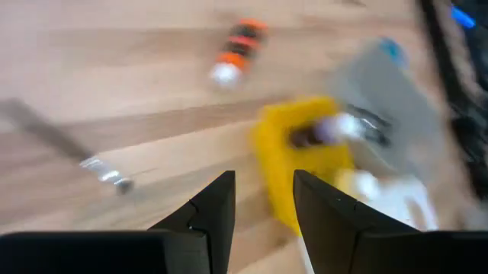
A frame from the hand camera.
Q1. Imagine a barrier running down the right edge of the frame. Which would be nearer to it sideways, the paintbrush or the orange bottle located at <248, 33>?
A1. The orange bottle

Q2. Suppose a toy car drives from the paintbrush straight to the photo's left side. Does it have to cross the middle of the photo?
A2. No

